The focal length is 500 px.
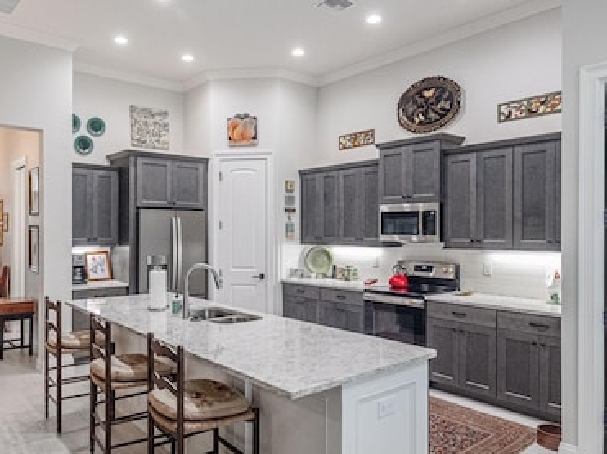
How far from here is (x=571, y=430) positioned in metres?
3.27

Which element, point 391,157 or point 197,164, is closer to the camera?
point 391,157

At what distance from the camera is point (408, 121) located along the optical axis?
568cm

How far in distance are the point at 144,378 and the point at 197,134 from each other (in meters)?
4.25

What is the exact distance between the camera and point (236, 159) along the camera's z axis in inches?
248

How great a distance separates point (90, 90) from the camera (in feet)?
20.0

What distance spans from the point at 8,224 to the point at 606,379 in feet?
26.5

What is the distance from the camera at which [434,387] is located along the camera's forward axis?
4.71 m

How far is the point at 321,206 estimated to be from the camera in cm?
622

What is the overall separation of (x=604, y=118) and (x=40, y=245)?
5325 mm

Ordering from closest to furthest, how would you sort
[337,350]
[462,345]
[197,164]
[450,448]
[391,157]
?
[337,350] < [450,448] < [462,345] < [391,157] < [197,164]

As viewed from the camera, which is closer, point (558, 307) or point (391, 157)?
point (558, 307)

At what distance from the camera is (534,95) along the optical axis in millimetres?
4701

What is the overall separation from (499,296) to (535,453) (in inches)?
64.7

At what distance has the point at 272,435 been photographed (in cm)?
245

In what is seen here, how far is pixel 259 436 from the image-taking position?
2.51m

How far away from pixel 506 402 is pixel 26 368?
4836 millimetres

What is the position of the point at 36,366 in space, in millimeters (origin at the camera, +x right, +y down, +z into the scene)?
(-2954, 1546, 5291)

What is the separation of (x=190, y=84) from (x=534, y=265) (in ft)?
15.5

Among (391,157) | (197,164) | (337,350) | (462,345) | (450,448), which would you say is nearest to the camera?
(337,350)

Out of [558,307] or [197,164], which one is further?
[197,164]

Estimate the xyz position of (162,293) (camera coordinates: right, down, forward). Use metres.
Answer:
(-1.04, 0.49, 3.60)

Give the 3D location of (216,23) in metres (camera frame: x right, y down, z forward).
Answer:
(-0.86, -2.00, 4.91)
